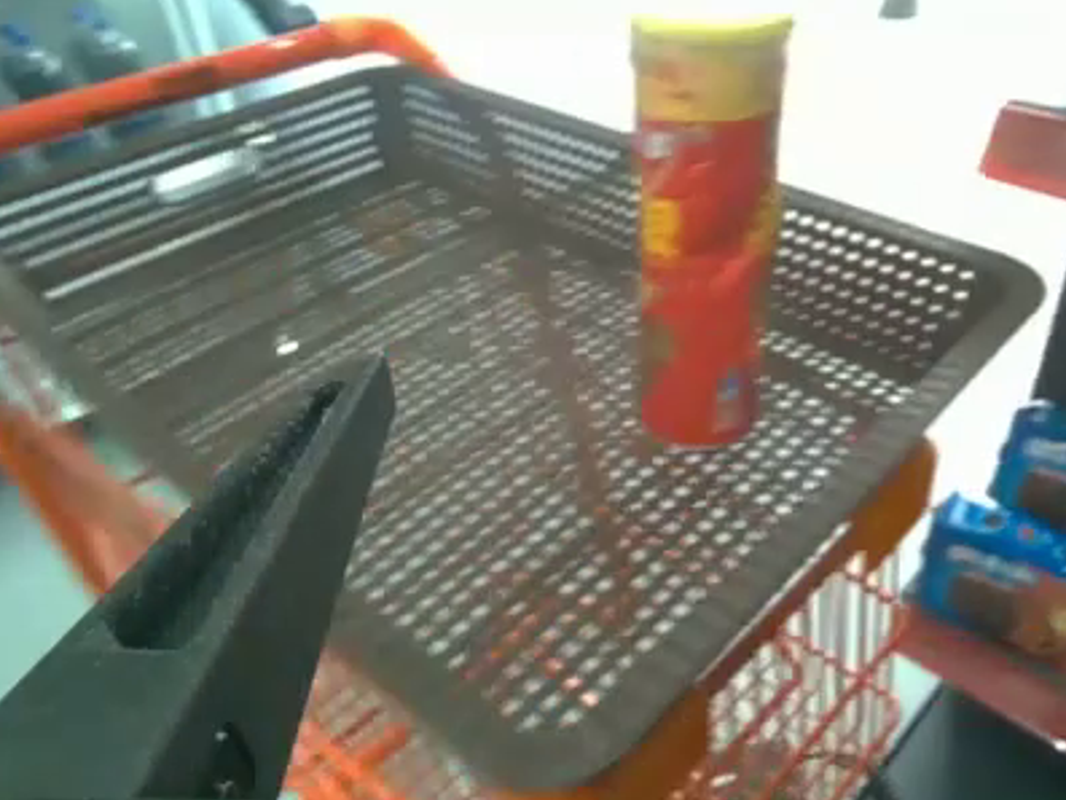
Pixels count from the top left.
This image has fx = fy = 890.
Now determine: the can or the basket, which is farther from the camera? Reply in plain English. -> The basket is the more distant one.
